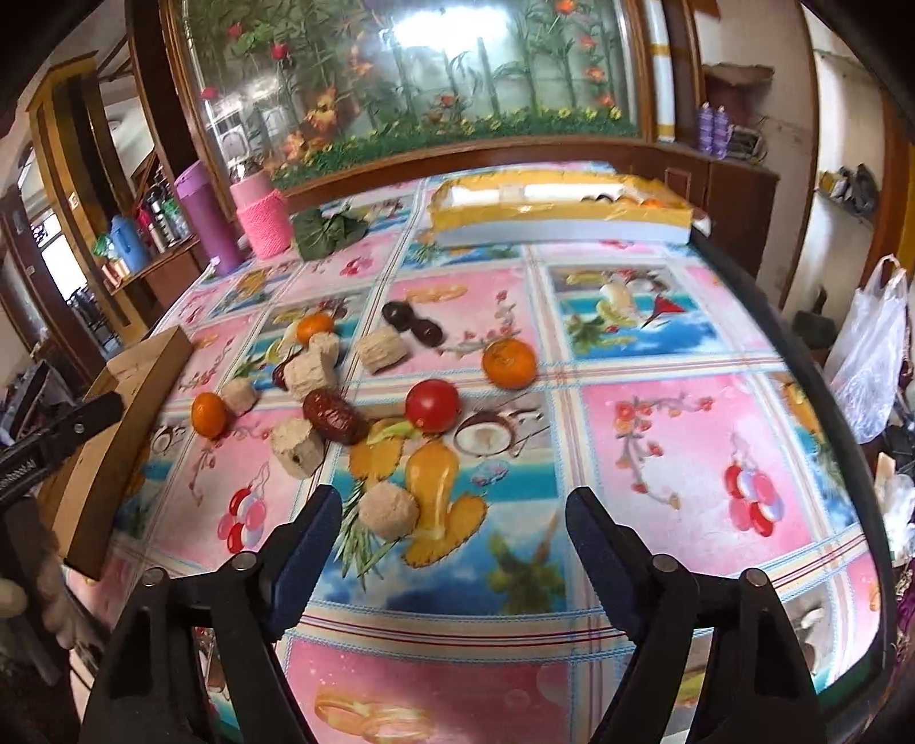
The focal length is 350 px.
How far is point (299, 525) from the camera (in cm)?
8.4
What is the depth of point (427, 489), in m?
0.18
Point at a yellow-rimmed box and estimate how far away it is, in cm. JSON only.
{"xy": [557, 214], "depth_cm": 31.0}
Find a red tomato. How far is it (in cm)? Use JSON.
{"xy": [432, 406], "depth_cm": 18.6}
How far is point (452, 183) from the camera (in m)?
0.45
